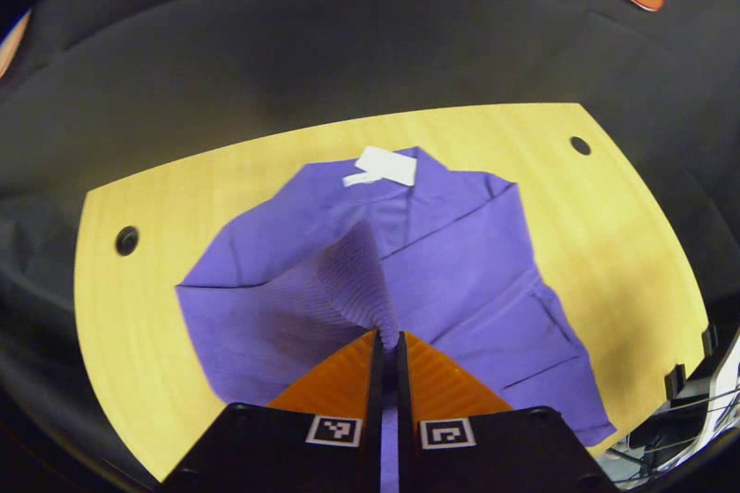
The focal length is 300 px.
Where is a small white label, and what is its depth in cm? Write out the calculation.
Pixel: (395, 167)
Edges: (360, 156), (414, 173)
Size in pixels = √((414 − 360)² + (173 − 156)²) = 57 px
Actual size ≈ 9.3 cm
Depth = focal length × actual size / size in pixels = 300 × 9.3 / 57 = 48.9 cm
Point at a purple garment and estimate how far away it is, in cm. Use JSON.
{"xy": [390, 257], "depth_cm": 38.8}
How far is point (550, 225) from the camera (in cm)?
44.0
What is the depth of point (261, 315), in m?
0.33
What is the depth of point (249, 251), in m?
0.38
